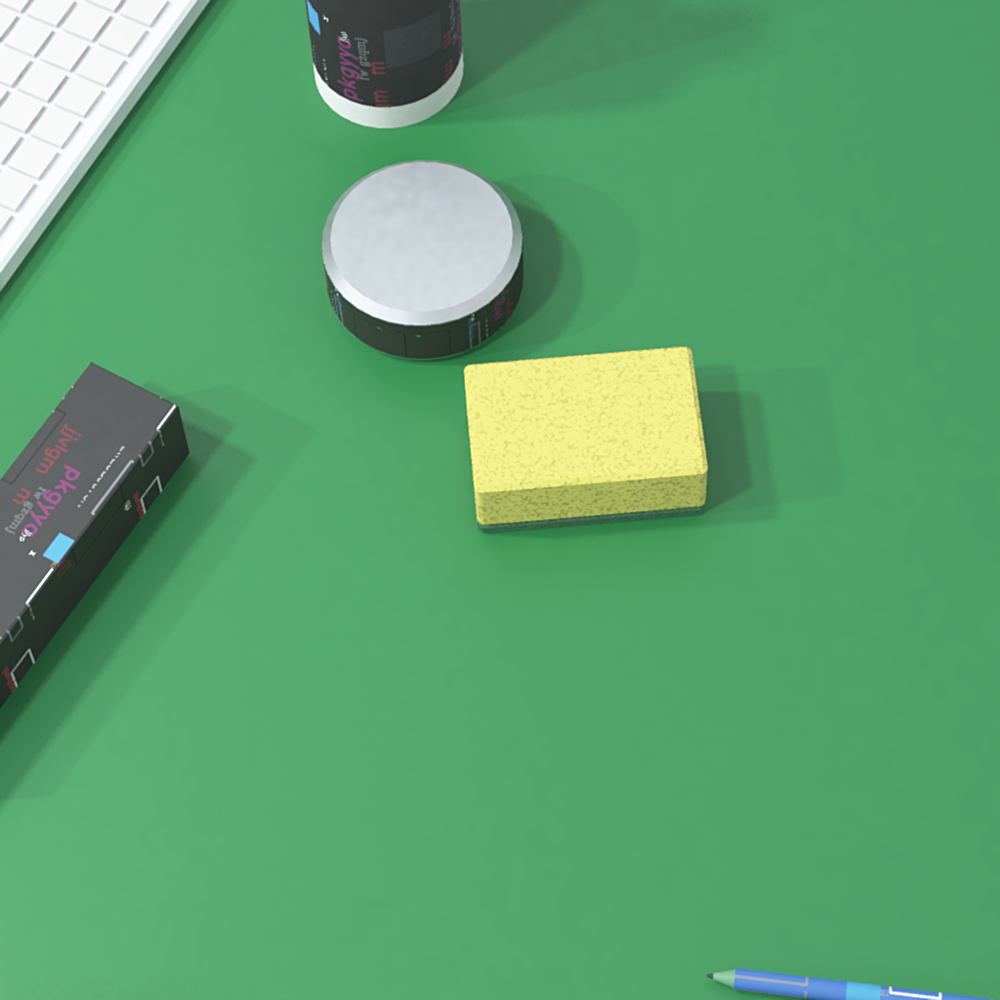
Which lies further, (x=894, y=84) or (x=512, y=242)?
(x=894, y=84)

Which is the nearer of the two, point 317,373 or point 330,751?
point 330,751

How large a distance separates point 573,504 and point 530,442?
31 millimetres

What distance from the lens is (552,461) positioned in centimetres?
116.2

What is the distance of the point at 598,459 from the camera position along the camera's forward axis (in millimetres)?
1162

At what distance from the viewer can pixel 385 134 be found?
1.29m

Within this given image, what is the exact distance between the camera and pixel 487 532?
118.6 centimetres

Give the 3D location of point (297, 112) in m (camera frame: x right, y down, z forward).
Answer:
(-0.091, -0.174, 1.298)

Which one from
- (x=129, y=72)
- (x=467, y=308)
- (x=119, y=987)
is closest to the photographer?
(x=119, y=987)

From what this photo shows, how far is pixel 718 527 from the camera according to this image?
1.19 meters

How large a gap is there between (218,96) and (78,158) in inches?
2.90

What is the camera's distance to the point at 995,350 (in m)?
1.23

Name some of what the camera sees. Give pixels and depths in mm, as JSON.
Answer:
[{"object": "sponge", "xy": [585, 439], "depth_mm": 1167}]

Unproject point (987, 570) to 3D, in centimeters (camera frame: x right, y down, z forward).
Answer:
(19.8, 2.9, 117.3)

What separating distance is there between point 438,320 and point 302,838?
22.7 cm

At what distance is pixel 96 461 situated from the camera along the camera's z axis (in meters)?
1.16

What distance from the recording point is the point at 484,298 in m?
1.21

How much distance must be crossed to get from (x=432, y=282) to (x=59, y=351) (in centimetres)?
16.5
